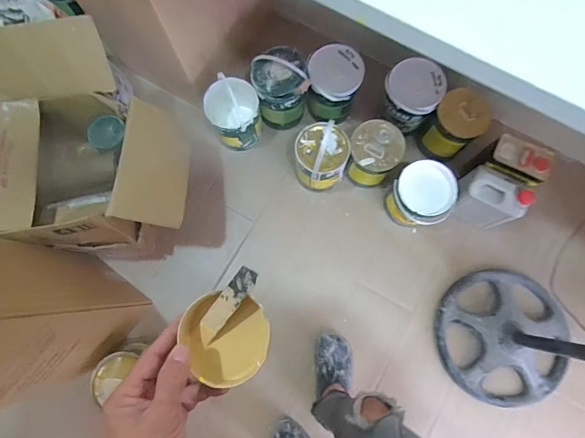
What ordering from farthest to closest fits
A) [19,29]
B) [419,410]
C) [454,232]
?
[454,232] > [419,410] > [19,29]

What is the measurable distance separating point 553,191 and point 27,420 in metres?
1.80

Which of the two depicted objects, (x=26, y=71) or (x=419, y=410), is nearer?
(x=26, y=71)

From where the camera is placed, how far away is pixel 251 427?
3.634 ft

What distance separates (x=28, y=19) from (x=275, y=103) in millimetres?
665

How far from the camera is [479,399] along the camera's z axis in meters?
1.11

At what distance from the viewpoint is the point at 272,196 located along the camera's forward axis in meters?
1.24

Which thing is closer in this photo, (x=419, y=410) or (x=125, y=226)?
(x=125, y=226)

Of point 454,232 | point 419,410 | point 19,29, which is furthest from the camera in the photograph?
point 454,232

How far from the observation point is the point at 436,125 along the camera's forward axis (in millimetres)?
1186

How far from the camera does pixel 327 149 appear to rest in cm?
109.2

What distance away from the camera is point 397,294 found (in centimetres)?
119.2

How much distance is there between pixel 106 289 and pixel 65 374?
228mm

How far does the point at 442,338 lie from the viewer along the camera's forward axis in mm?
1149

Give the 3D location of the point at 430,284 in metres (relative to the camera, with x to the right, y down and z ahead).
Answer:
(0.440, 0.207, 1.176)

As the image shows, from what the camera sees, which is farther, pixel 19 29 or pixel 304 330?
pixel 304 330

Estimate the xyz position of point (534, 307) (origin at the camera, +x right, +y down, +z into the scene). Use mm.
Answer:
(737, 269, 1128)

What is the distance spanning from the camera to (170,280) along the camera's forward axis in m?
1.23

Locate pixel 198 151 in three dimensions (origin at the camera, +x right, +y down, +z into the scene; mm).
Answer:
(-340, -243, 1336)

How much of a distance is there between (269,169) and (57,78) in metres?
0.66

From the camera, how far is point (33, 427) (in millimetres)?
1118

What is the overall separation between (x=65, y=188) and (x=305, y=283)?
0.76 metres

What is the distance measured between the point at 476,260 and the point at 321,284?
52.2 cm
